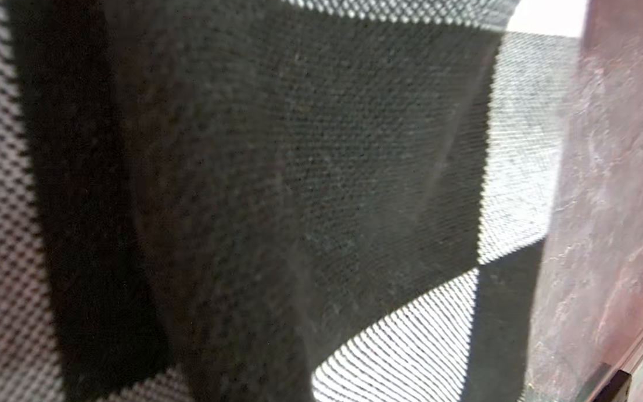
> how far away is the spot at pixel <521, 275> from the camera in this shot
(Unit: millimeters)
~154 millimeters
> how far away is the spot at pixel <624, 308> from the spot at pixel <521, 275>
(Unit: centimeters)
~33.7 centimeters
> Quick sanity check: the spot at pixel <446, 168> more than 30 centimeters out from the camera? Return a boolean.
false
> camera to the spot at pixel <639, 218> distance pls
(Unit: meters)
~0.376 meters
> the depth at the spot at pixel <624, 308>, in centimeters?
~40.6 centimeters
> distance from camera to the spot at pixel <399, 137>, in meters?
~0.090 meters
